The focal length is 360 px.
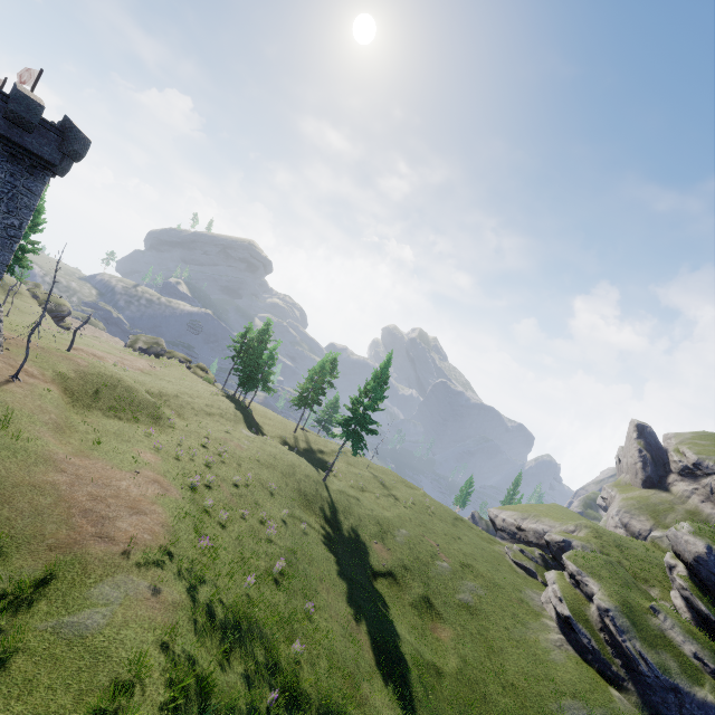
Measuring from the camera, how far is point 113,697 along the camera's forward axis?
870 centimetres

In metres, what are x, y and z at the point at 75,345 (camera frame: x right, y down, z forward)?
(-34.18, -1.42, 43.31)

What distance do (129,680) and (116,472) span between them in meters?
11.6

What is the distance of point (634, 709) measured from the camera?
962 inches

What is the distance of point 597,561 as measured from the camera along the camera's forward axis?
34094 millimetres

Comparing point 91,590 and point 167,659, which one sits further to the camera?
point 91,590

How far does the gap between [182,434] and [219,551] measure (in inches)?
573

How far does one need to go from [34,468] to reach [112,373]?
15746 mm

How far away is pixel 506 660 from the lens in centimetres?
2597

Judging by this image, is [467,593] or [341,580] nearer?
[341,580]

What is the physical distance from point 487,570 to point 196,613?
32.3 m

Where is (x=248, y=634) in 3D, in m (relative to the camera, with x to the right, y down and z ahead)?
(-4.38, 11.12, 14.38)

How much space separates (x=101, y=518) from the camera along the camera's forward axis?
14.7 m

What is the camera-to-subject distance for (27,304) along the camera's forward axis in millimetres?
59031

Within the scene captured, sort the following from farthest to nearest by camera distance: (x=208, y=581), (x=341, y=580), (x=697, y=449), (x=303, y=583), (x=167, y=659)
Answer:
(x=697, y=449) → (x=341, y=580) → (x=303, y=583) → (x=208, y=581) → (x=167, y=659)

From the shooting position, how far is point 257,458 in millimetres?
33062

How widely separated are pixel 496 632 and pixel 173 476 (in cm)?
2734

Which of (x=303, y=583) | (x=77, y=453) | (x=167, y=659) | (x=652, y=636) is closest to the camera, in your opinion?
(x=167, y=659)

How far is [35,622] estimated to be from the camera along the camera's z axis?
33.7 ft

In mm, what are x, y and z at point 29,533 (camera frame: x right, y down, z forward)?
(-11966, 6422, 13047)

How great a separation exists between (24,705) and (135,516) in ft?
24.6

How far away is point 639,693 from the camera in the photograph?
82.7 feet

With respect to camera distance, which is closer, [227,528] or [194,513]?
[194,513]
